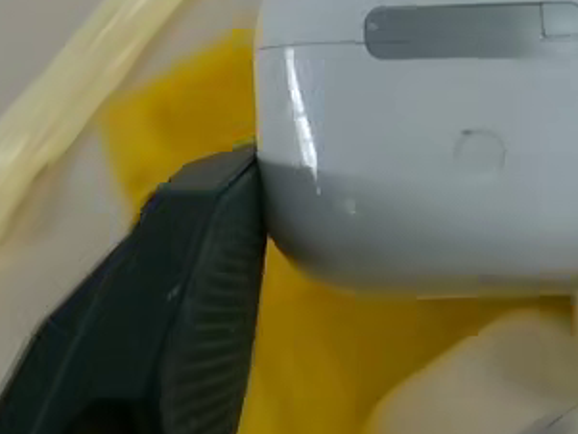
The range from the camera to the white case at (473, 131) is 3.3 inches.
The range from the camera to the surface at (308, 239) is 3.6 inches.
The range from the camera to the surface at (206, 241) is 3.0 inches.
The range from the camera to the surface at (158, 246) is 2.9 inches.
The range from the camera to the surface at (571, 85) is 3.2 inches.
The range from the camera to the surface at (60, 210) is 13.0 inches.
